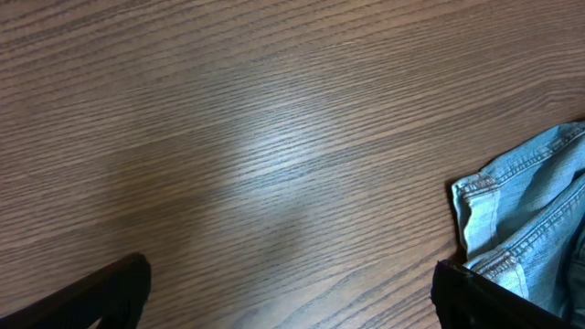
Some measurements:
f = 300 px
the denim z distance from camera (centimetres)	25.5
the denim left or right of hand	right
